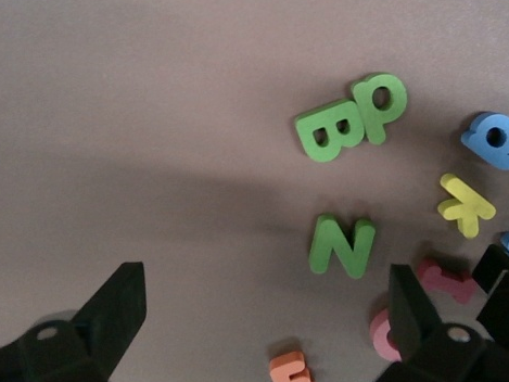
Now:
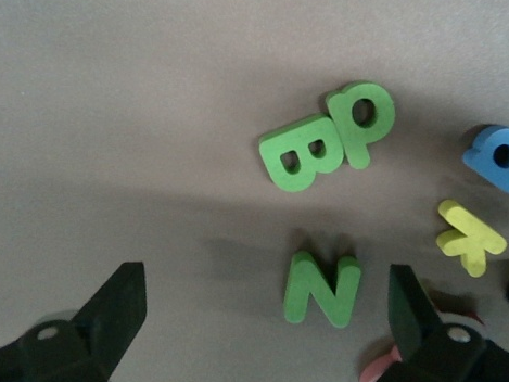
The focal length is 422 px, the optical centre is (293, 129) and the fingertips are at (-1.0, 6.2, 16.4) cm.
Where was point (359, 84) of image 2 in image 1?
[379, 74]
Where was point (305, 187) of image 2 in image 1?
[332, 158]
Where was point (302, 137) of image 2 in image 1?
[331, 116]
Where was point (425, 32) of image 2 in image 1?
[433, 33]
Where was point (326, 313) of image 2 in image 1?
[344, 265]
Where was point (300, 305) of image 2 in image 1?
[323, 258]
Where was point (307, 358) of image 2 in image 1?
[326, 306]
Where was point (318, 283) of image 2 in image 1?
[339, 240]
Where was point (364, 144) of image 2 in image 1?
[381, 124]
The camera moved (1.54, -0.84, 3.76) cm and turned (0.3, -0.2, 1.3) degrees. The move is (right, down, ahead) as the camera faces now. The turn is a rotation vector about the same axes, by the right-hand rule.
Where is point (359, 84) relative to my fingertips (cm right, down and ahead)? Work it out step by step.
Match in image 1: (379, 74)
Lens distortion: small
Corrected for the turn = (379, 74) rotated by (-0.3, 0.2, -1.3) degrees = (379, 74)
Shift in x = 379 - 359 = 20 px
Pixels from centre = 379 - 293 = 86 px
Depth = (focal length · move right - pixels from centre · move ahead) / shift = (422 · 1.54 - 86 · 3.76) / 20 = (649.88 - 323.36) / 20 = 326.52 / 20 = 16.3 cm
Right of the camera = (x - centre x) · depth / focal length = (359 - 293) · 16.3 / 422 = 2.5 cm
Down from the camera = (y - centre y) · depth / focal length = (84 - 129) · 16.3 / 422 = -1.7 cm
From the fingertips = (right, down, depth) - fingertips = (2.5, -1.7, 16.3) - (-1.0, 6.2, 16.4) = (3.5, -7.9, -0.1) cm
Between the fingers? no
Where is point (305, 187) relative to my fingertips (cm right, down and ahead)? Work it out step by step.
Match in image 1: (332, 158)
Lens distortion: small
Corrected for the turn = (332, 158) rotated by (-0.3, 0.2, -1.3) degrees = (334, 159)
Shift in x = 334 - 305 = 29 px
Pixels from centre = 334 - 293 = 41 px
Depth = (focal length · move right - pixels from centre · move ahead) / shift = (422 · 1.54 - 41 · 3.76) / 29 = (649.88 - 154.16) / 29 = 495.72 / 29 = 17.1 cm
Right of the camera = (x - centre x) · depth / focal length = (305 - 293) · 17.1 / 422 = 0.5 cm
Down from the camera = (y - centre y) · depth / focal length = (187 - 129) · 17.1 / 422 = 2.4 cm
From the fingertips = (right, down, depth) - fingertips = (0.5, 2.4, 17.1) - (-1.0, 6.2, 16.4) = (1.5, -3.8, 0.7) cm
Between the fingers? no
